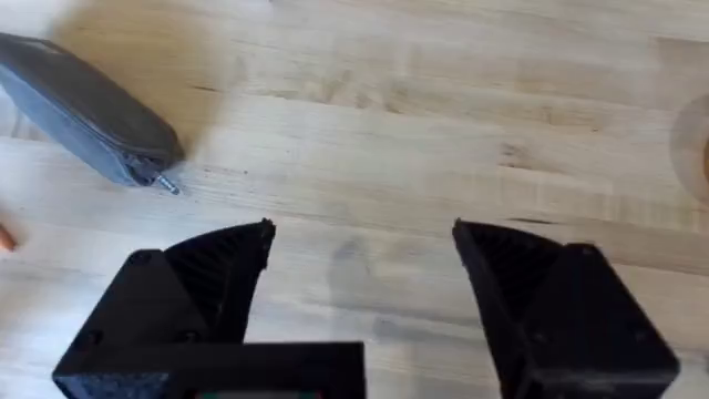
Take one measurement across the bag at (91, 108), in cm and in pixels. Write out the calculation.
Physical span ≈ 8.6 cm
Opposite edges: (64, 146), (112, 81)
Span in pixels = √((112 − 64)² + (146 − 81)²) = 81 px
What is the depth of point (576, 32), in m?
0.482
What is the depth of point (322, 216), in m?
0.453
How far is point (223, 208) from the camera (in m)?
0.457
